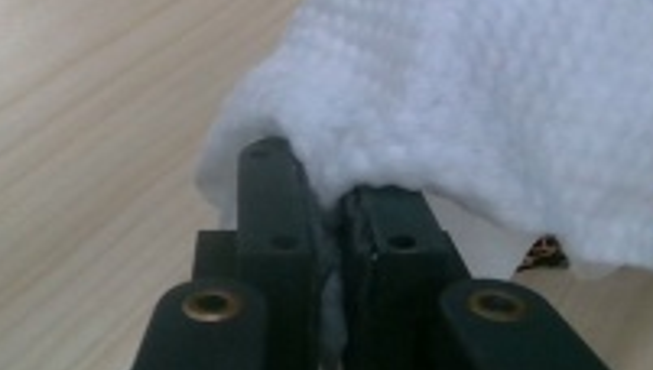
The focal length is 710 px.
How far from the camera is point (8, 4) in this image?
0.754 feet

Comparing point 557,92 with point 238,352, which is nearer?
point 238,352

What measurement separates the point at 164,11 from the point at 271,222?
0.177 metres

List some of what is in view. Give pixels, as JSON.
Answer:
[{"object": "white textured wipe", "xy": [514, 92]}]

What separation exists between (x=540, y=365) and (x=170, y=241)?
138 mm

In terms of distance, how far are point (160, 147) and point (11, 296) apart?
0.060m

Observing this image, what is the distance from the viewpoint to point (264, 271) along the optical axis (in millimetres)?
76

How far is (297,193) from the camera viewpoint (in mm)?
87

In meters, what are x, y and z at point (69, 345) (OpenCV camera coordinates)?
(-0.063, 0.039, 0.169)

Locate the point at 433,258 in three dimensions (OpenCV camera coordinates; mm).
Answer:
(11, 8, 78)

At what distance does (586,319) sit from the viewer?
0.194 meters

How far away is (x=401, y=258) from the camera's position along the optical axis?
7.7cm

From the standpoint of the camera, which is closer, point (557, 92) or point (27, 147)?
point (557, 92)

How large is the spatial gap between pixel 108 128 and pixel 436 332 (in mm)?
157

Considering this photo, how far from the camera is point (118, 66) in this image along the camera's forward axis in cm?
22.1

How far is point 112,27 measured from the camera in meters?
0.230

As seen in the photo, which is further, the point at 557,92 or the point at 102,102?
the point at 102,102

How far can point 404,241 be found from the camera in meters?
0.081
